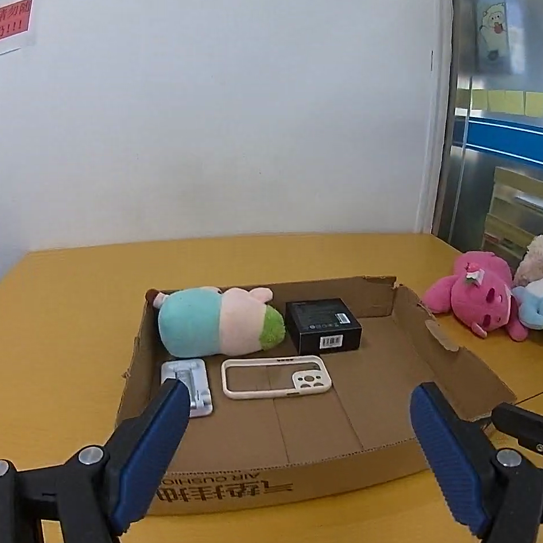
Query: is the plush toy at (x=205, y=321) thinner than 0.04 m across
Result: nope
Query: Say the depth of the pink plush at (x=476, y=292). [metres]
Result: 0.59
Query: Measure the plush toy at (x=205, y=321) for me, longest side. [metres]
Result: 0.18
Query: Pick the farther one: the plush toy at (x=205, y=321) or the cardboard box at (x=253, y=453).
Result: plush toy
